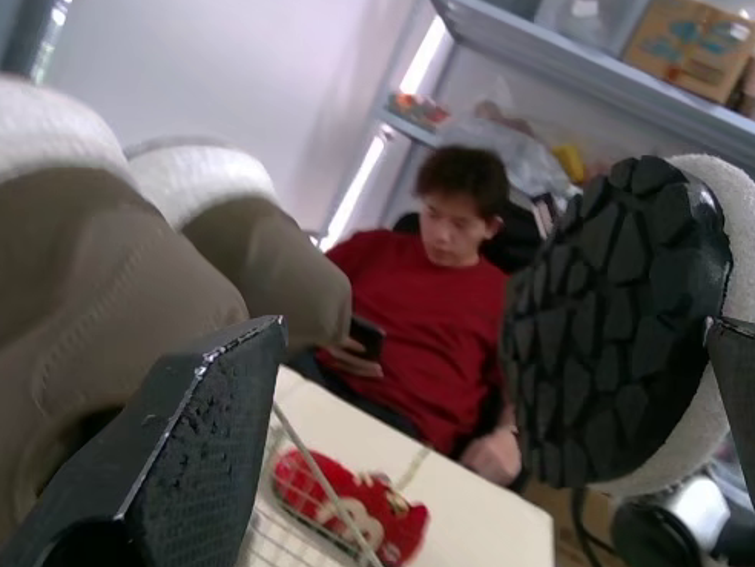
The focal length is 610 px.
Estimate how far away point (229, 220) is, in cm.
23.5
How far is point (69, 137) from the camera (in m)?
0.160
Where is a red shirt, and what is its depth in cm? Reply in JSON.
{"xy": [427, 344], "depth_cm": 119.8}
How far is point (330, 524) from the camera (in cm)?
51.9
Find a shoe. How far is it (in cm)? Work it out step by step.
Position in the image: (393, 524)
Edges: (276, 461), (421, 544)
Size in pixels = √((421 - 276)² + (544 - 461)²) = 167 px
Actual size ≈ 15.6 cm
Depth = focal length × actual size / size in pixels = 610 × 15.6 / 167 = 57.0 cm
